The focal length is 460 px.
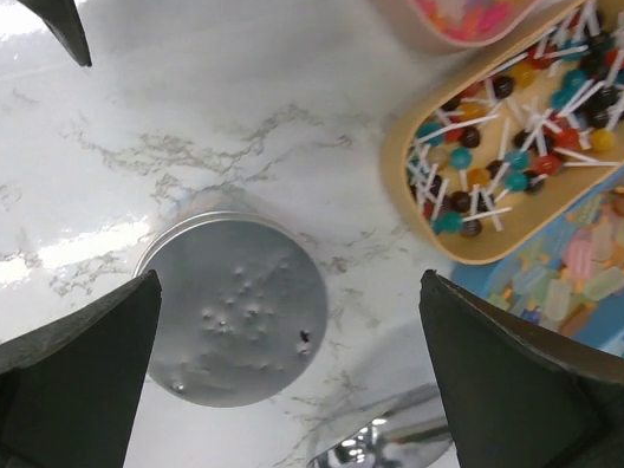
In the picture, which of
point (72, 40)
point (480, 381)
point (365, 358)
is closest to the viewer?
point (480, 381)

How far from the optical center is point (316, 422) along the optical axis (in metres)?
0.328

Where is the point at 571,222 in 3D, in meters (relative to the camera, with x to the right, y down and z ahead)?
(0.181, -0.008, 0.327)

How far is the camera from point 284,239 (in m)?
0.190

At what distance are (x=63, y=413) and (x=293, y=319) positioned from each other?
11.9cm

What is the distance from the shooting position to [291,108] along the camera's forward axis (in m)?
0.277

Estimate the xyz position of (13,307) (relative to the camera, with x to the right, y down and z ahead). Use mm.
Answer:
(-176, 44, 264)

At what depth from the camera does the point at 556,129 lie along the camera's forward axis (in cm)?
29.8

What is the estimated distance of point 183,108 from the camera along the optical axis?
0.263 meters

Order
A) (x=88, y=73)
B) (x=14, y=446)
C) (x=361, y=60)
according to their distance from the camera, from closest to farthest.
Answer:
(x=14, y=446) < (x=88, y=73) < (x=361, y=60)

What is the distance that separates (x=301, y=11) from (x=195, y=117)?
0.088 m

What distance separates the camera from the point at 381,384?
0.333 metres

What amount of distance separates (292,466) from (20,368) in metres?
0.295

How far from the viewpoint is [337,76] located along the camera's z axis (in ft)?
0.917

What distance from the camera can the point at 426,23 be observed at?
0.792 ft

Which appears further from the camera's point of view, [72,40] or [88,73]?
[88,73]

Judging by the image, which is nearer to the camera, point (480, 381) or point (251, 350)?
point (480, 381)

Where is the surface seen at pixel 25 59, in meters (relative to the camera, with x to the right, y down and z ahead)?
(-0.154, -0.094, 0.239)

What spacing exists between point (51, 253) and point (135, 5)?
14.9 centimetres

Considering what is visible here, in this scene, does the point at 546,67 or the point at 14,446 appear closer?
the point at 14,446

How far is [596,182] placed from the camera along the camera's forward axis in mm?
288

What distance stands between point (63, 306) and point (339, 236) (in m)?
0.175

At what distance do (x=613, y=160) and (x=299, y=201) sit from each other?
0.199 metres
